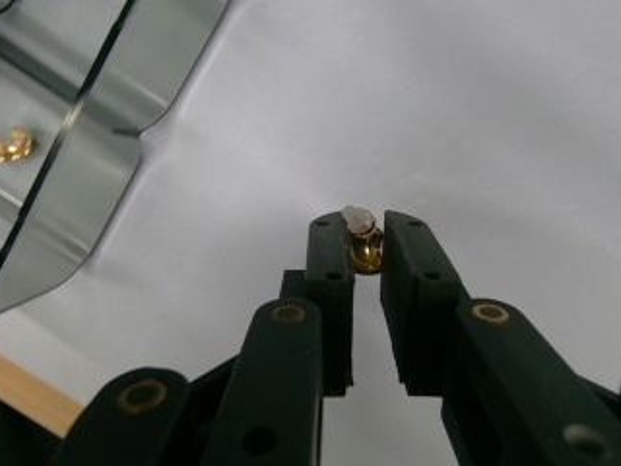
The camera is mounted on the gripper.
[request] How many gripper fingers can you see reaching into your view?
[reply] Two
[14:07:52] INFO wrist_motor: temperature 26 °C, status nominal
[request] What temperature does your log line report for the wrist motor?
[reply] 26 °C
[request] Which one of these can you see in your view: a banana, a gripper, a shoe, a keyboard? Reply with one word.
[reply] Gripper
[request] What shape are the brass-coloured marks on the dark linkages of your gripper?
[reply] Round rings
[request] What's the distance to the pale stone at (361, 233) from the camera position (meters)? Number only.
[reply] 0.090
